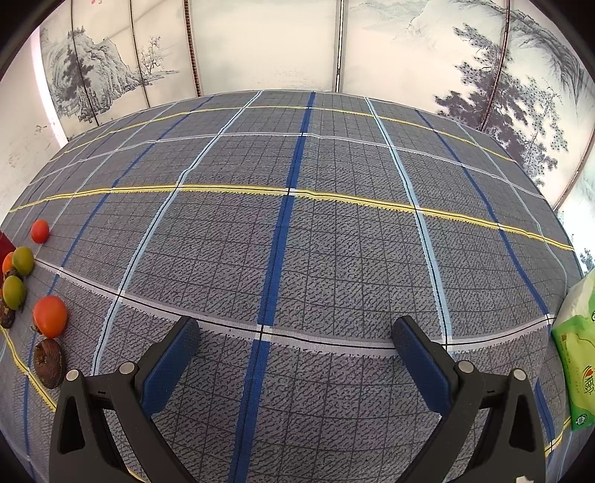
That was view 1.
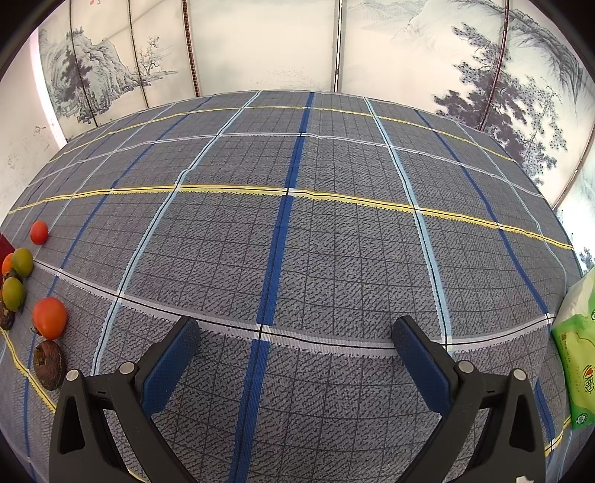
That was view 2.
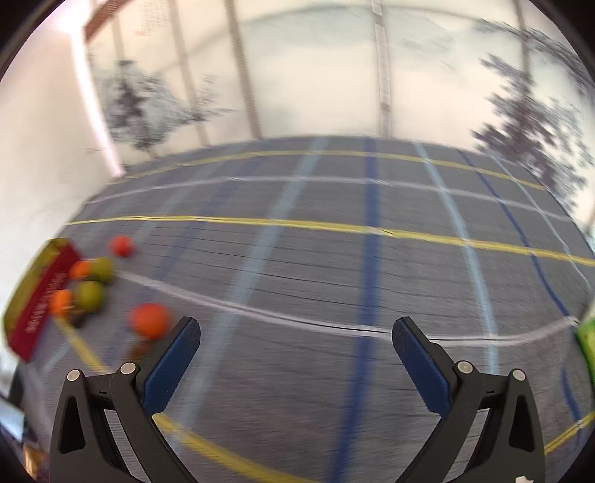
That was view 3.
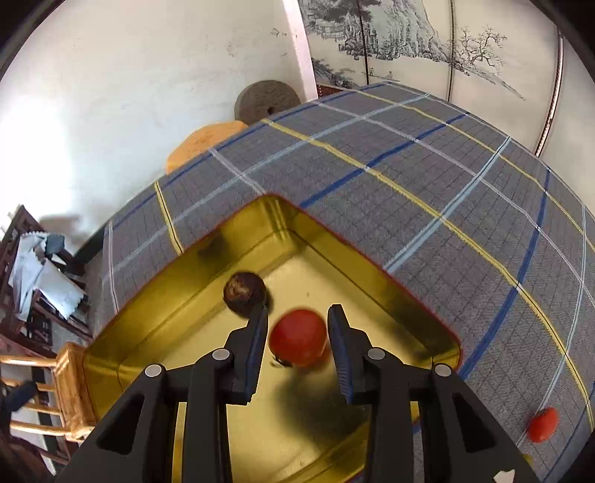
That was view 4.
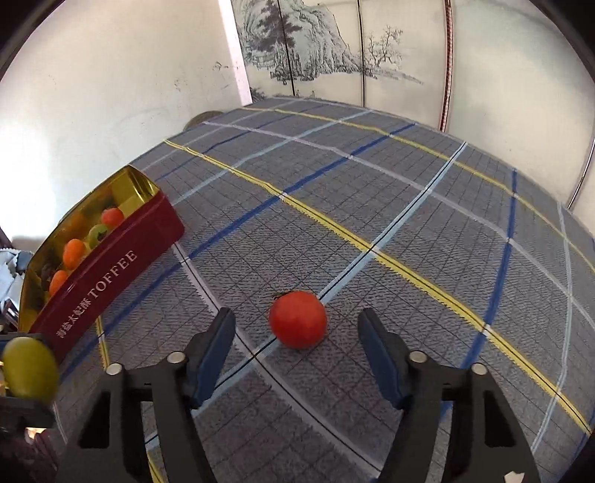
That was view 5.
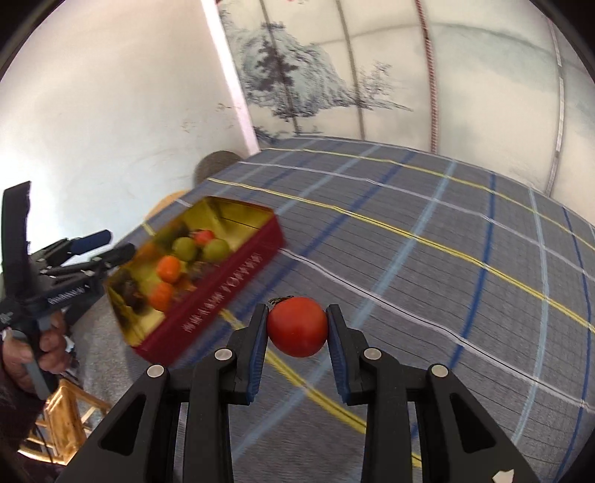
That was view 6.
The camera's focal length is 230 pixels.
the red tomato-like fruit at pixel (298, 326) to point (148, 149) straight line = 1736 mm
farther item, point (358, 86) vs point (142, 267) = point (358, 86)
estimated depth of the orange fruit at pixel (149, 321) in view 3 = 153 mm
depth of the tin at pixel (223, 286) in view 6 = 241 mm
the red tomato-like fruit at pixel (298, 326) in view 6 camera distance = 104 mm
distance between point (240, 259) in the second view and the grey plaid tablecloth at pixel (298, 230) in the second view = 42 mm
